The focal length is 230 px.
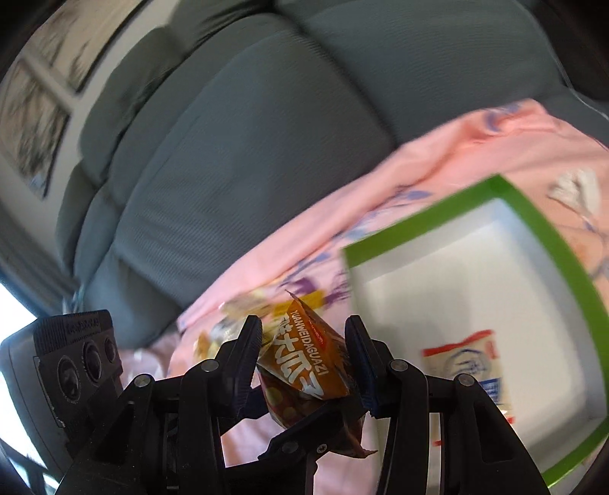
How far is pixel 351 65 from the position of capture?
29.5 cm

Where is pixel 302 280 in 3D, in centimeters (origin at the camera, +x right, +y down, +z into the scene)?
(0.0, 3.0, 35.5)

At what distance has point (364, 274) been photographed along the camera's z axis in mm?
268

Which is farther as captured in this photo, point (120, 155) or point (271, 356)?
point (120, 155)

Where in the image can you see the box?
(552,236)

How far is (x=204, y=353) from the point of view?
14.27 inches

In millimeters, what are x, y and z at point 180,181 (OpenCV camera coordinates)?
(-237, -155, 393)

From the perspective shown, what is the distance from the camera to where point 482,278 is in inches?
7.52

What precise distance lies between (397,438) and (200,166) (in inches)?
17.72

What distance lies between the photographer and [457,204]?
198mm

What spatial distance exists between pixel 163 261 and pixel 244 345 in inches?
19.76

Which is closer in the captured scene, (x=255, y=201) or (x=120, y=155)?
(x=255, y=201)

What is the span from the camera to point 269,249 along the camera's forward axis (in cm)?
42.1

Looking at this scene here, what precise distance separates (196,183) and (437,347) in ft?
1.467

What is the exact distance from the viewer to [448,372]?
6.47 inches

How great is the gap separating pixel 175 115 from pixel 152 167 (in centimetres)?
12.8

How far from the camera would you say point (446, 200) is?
19.6 centimetres

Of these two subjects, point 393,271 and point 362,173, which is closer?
point 393,271
